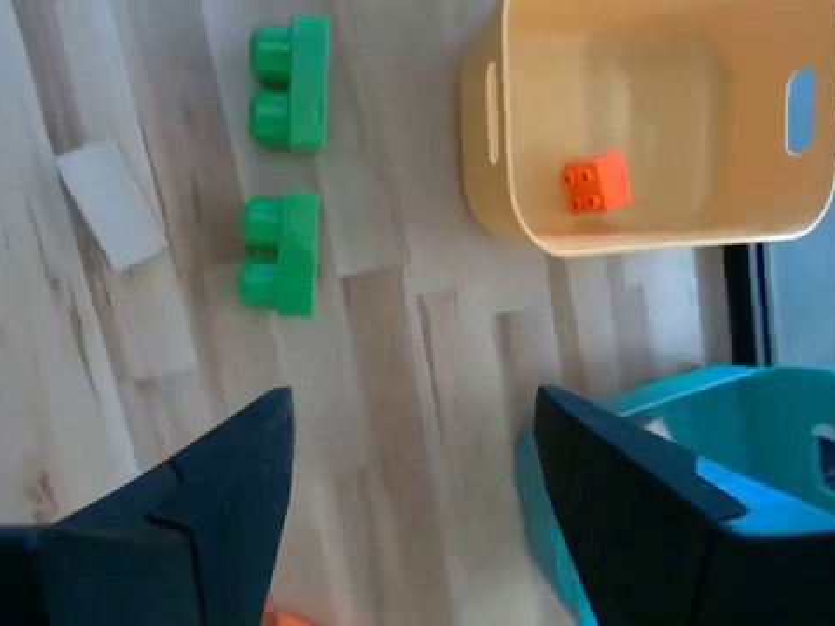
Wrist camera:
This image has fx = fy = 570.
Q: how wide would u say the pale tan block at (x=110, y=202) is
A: 30 millimeters
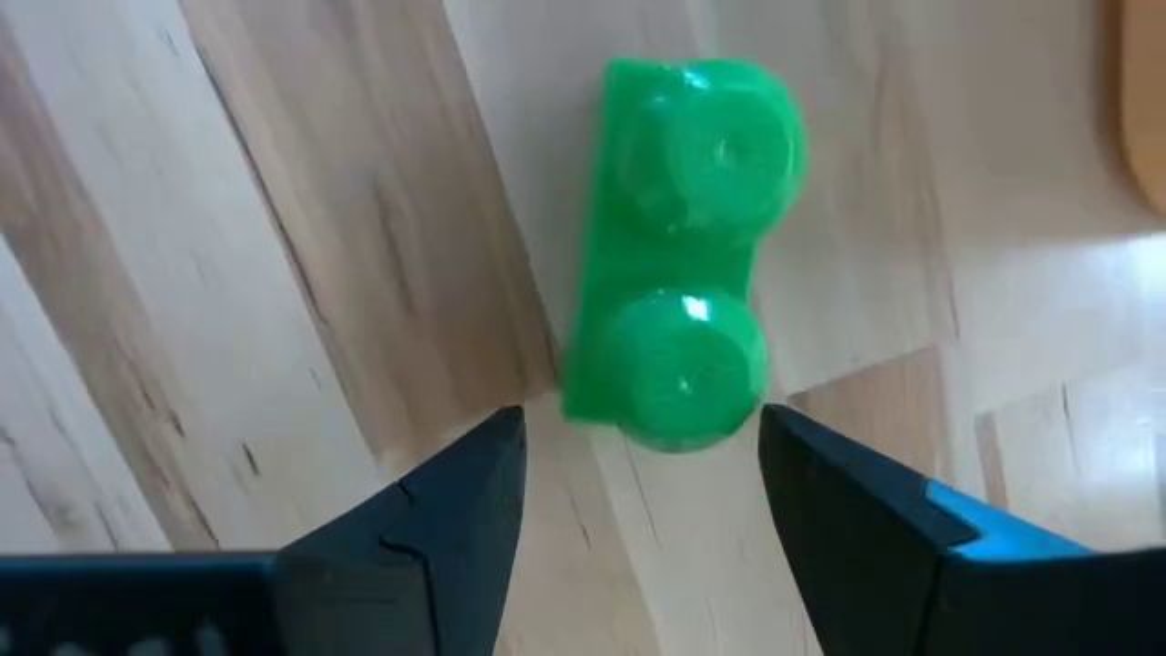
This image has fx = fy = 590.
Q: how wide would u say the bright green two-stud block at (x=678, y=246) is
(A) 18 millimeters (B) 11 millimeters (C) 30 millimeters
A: C
